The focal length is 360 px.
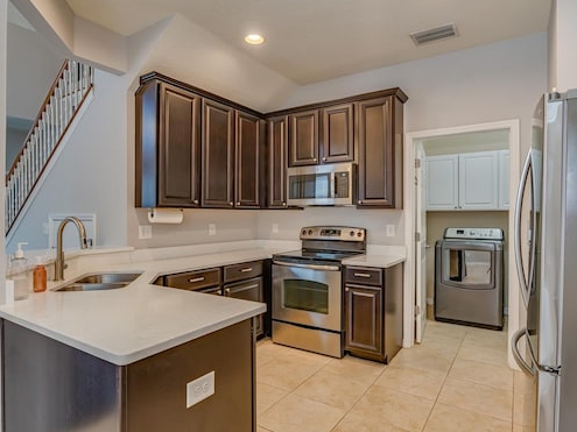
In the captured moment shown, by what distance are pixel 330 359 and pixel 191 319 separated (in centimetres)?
229

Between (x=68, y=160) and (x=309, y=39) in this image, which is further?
(x=68, y=160)

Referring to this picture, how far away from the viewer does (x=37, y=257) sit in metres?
2.02

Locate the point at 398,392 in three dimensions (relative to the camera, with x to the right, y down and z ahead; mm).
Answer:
(810, 1309, 2640)

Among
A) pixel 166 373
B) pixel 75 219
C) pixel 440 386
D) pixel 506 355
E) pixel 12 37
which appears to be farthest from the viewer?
pixel 12 37

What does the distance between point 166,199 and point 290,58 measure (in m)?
1.80

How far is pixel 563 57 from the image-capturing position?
222 centimetres

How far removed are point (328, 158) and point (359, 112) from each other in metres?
0.54

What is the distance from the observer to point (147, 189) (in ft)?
10.1

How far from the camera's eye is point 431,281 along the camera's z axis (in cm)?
526

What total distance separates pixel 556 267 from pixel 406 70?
282cm

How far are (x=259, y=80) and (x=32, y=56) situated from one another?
4489 millimetres

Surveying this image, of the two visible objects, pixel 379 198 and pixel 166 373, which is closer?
pixel 166 373

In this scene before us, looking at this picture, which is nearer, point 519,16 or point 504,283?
point 519,16

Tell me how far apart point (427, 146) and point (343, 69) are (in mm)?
1874

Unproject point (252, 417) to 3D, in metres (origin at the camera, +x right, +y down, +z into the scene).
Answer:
(-0.15, 0.84, 1.48)

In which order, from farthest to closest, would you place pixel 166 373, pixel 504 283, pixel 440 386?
pixel 504 283
pixel 440 386
pixel 166 373

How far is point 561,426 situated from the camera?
1347mm

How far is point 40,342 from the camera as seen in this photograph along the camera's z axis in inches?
52.9

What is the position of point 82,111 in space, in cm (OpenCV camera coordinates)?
(-207, -105, 364)

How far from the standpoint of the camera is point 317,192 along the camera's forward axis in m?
3.77

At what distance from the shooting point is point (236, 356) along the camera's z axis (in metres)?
1.40

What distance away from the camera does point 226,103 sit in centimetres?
370
